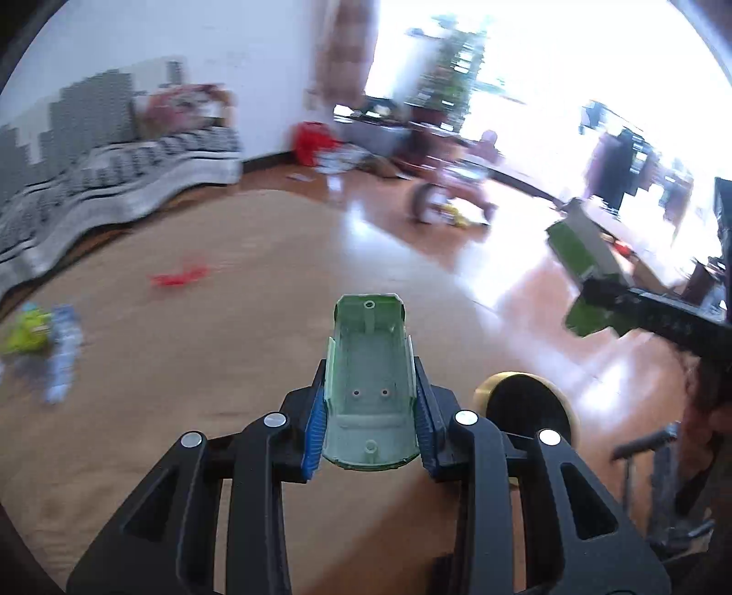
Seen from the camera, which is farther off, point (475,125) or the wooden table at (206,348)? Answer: Point (475,125).
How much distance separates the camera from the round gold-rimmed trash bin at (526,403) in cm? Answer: 51 cm.
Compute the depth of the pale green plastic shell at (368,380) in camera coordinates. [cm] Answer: 11 cm.
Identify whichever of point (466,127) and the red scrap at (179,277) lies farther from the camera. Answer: Point (466,127).
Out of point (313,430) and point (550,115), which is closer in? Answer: Point (313,430).
